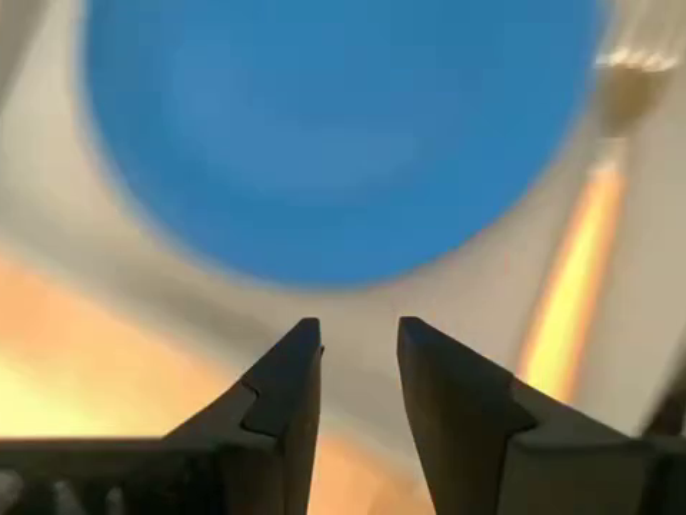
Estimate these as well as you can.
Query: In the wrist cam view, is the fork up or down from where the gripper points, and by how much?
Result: That's 8.0 cm up, gripper frame.
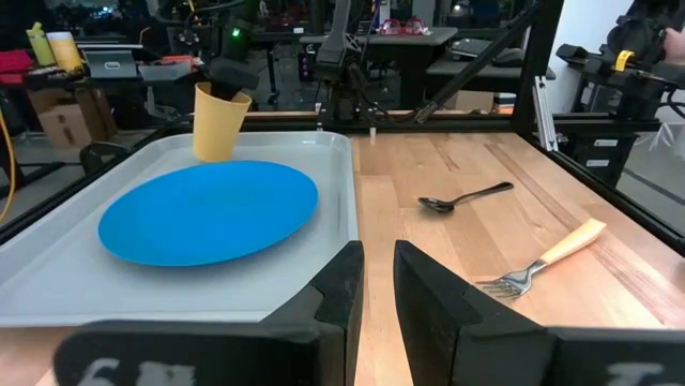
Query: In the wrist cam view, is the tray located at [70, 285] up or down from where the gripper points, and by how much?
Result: That's 13.3 cm down, gripper frame.
